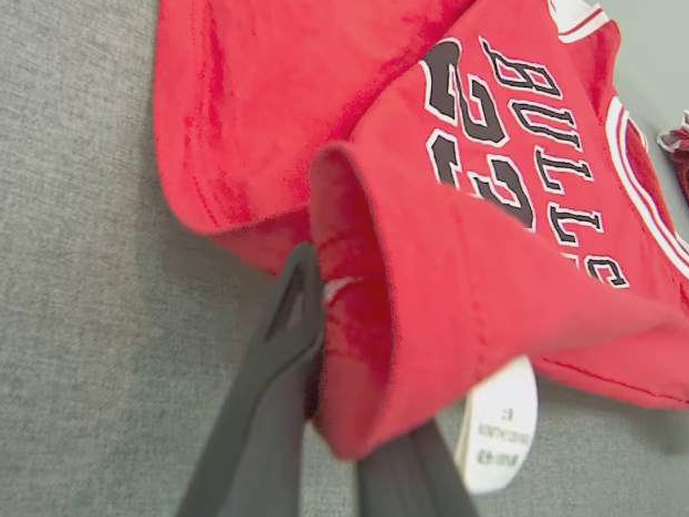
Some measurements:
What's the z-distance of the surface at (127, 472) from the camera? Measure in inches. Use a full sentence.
The camera sees the surface at (127, 472) at a depth of 5 inches.
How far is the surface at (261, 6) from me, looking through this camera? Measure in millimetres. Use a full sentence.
From where the picture was taken, the surface at (261, 6) is about 194 millimetres away.
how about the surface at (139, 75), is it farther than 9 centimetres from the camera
yes
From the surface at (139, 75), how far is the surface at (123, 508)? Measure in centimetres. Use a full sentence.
From the surface at (139, 75) to the surface at (123, 508) it is 12 centimetres.
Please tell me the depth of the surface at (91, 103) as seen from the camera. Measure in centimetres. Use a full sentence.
From where the picture was taken, the surface at (91, 103) is about 14 centimetres away.
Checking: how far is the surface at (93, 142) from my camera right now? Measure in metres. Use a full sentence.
The range from the camera to the surface at (93, 142) is 0.14 metres.
